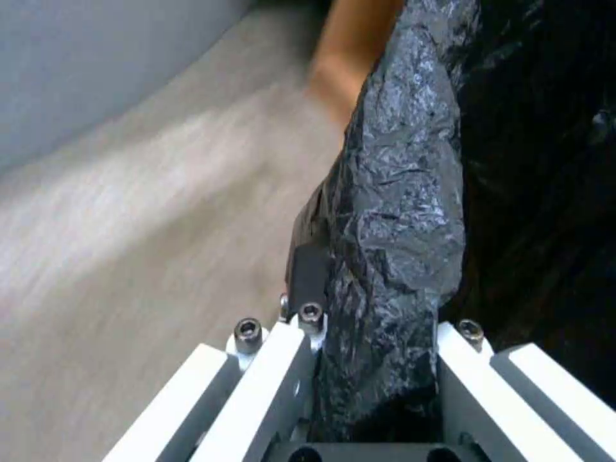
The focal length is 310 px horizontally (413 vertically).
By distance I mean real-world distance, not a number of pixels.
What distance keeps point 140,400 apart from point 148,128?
0.309 metres

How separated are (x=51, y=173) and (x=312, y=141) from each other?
0.421 metres

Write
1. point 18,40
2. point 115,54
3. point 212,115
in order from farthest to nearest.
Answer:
point 212,115 > point 115,54 > point 18,40

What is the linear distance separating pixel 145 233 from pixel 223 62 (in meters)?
0.354

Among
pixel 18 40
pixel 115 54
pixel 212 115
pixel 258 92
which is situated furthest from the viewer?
pixel 258 92

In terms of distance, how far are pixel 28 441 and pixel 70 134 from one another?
28.0 centimetres

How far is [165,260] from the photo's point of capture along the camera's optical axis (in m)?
0.399

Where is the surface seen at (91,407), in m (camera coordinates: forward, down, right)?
(0.301, 0.127, -0.214)

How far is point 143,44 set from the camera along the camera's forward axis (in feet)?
1.461

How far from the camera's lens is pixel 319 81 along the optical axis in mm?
662

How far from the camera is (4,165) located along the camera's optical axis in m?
0.354

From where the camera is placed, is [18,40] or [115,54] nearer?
[18,40]

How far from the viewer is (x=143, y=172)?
0.444 meters

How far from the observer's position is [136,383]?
0.325 m

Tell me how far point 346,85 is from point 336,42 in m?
0.068

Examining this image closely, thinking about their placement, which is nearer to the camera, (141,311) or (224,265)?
(141,311)

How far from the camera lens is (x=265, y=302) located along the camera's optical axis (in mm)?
431

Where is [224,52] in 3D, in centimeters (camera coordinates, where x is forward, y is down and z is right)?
(65.7, -28.5, -18.2)

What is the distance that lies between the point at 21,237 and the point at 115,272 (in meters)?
0.098

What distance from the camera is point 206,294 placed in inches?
15.78

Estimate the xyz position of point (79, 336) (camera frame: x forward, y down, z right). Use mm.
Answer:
(324, 81, -242)

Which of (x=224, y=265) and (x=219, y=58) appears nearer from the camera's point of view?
(x=224, y=265)

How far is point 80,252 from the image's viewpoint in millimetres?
361
